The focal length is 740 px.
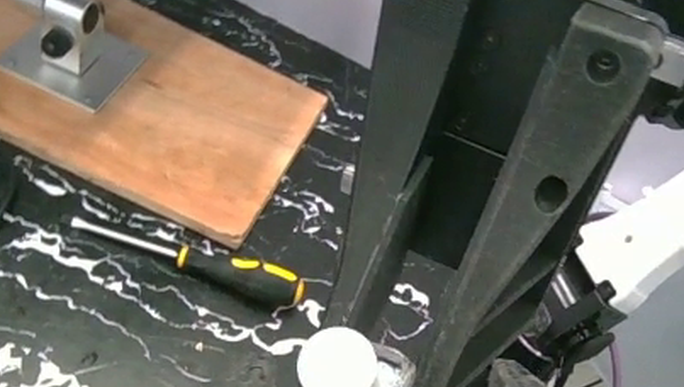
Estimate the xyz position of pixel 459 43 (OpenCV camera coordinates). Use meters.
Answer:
(0.030, -0.037, 0.189)

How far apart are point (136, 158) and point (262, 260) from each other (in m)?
0.143

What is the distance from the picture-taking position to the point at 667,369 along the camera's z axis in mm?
699

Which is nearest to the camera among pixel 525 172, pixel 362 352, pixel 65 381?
pixel 362 352

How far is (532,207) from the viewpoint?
184mm

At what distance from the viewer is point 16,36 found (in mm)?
718

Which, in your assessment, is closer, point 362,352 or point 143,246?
point 362,352

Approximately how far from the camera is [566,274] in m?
0.536

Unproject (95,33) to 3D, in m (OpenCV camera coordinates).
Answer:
(-0.222, -0.143, 0.704)

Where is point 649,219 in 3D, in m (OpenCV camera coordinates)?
(0.220, 0.019, 0.513)

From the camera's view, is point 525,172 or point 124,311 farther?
point 124,311

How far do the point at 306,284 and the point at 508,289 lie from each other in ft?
1.495

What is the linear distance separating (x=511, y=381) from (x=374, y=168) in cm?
8.5

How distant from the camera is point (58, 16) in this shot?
0.666m

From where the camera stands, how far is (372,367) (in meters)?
0.140

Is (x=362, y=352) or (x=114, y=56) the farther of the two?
(x=114, y=56)

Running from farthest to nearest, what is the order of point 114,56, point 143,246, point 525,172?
point 114,56, point 143,246, point 525,172

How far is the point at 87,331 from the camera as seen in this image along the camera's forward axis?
0.553 metres

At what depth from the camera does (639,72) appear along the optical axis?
0.563 feet

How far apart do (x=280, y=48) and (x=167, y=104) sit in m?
0.175

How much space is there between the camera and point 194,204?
0.647m

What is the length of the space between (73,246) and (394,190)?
467 mm

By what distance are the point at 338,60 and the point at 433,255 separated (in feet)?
2.100
